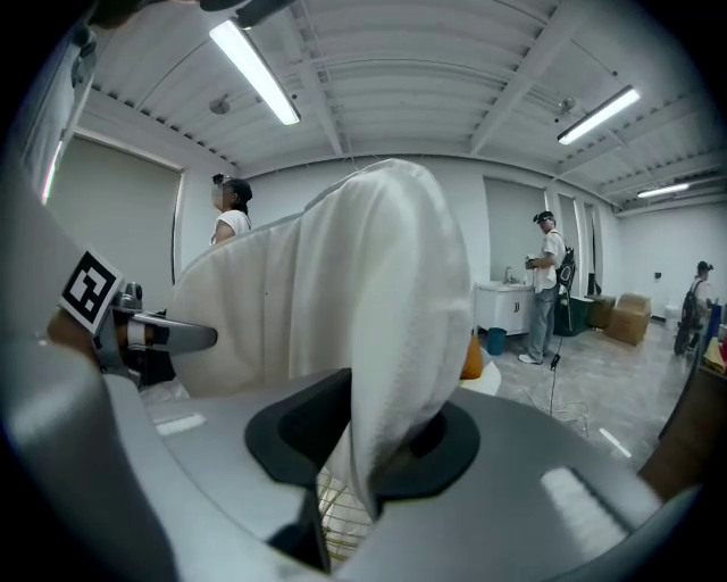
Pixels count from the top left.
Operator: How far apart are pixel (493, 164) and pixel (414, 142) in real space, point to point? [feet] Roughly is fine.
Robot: 4
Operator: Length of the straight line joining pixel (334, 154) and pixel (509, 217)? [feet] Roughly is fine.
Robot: 9
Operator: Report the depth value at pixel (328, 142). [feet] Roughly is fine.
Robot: 6
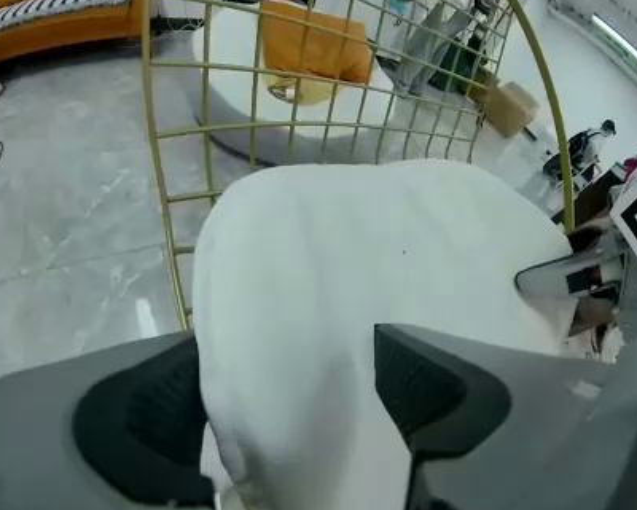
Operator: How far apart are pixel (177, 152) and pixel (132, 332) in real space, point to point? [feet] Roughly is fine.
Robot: 2
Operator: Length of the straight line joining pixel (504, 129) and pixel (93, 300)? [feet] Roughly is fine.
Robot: 13
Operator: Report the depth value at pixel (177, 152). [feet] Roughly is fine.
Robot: 2
